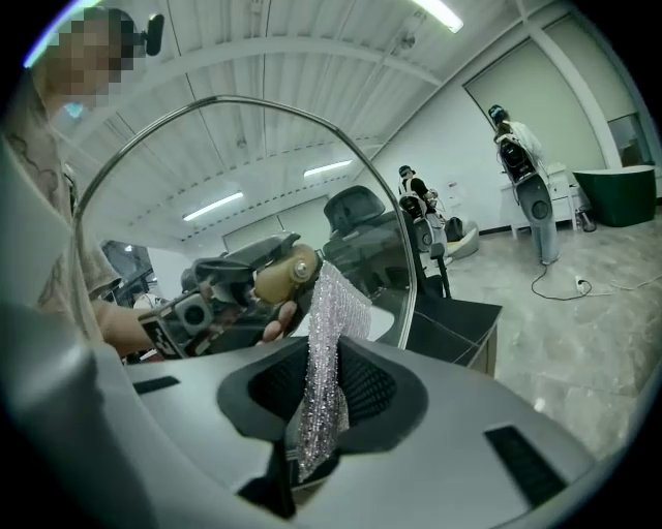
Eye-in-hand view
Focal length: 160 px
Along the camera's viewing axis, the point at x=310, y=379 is 0.1 m out.
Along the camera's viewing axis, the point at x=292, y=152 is 2.5 m out.
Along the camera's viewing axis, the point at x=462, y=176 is 2.1 m out.
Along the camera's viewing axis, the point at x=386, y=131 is 2.9 m out.
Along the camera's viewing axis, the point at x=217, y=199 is 2.5 m out.
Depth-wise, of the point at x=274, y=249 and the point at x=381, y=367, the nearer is the point at x=381, y=367.
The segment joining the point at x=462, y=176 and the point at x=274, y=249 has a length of 3.5 m.
